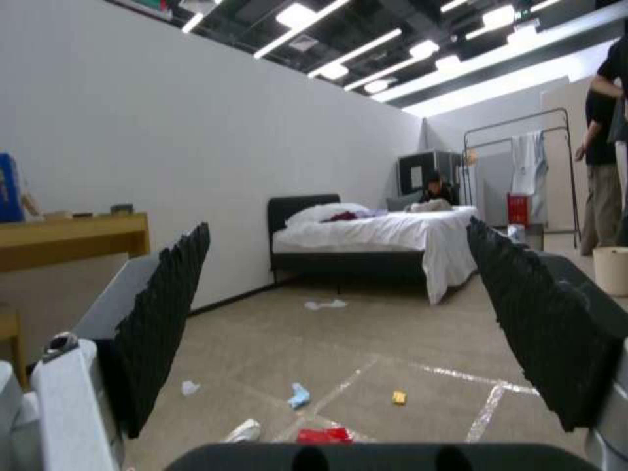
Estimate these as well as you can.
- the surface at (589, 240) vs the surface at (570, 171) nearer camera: the surface at (589, 240)
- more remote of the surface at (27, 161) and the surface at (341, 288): the surface at (341, 288)
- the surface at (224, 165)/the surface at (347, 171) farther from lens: the surface at (347, 171)
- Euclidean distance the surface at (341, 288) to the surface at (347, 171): 2.06 m
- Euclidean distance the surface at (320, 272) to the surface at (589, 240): 2.81 m
